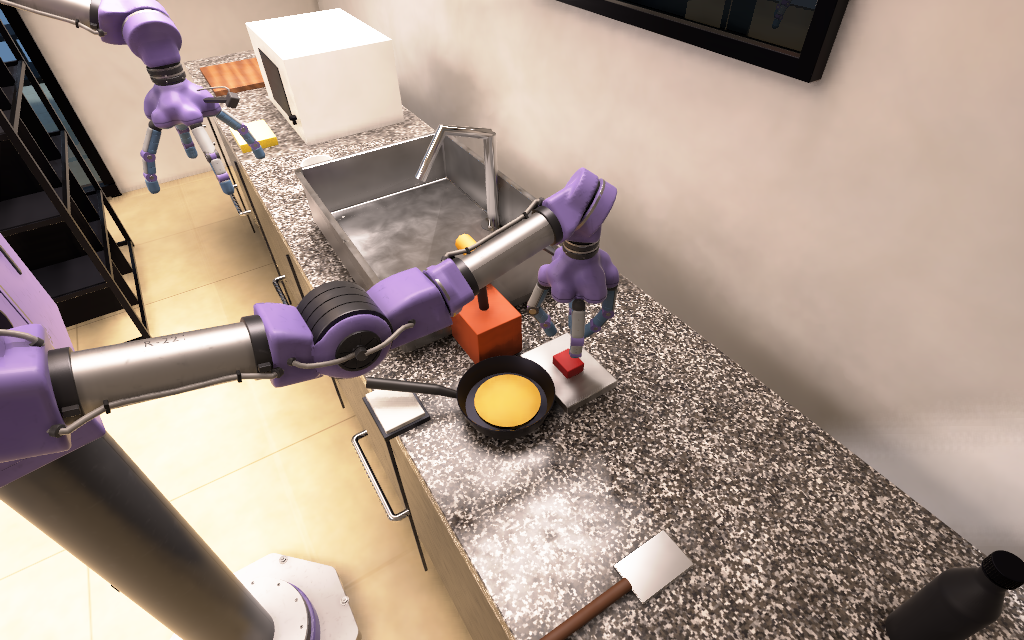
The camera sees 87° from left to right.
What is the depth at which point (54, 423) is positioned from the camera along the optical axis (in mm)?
493

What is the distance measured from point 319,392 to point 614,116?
1532 mm

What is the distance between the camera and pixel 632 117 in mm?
1428

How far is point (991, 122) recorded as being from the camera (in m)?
0.800

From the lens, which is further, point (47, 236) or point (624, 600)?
point (47, 236)

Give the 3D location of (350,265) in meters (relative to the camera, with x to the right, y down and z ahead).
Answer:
(-0.375, -0.126, 1.247)

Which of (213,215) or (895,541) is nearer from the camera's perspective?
(895,541)

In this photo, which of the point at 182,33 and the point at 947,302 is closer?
the point at 947,302

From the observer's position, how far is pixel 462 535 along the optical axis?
0.823 m

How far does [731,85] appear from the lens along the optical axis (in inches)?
45.01

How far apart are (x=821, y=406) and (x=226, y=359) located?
124.7 centimetres

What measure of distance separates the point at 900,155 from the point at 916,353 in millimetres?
376

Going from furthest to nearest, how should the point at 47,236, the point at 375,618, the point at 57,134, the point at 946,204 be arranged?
the point at 57,134 → the point at 47,236 → the point at 375,618 → the point at 946,204

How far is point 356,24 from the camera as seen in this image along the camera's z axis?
6.350 feet

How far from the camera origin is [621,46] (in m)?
1.366

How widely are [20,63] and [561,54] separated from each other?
7.743 ft

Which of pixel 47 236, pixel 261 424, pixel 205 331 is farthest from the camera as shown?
pixel 47 236

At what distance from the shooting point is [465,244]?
970mm

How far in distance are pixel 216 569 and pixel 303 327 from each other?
0.826 metres

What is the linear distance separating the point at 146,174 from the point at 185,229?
7.687ft

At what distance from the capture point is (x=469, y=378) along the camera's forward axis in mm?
1022

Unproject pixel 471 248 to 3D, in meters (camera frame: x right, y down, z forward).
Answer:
(-0.057, -0.100, 0.755)

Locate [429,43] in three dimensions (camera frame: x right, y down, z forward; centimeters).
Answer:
(-35.0, -117.4, 228.3)
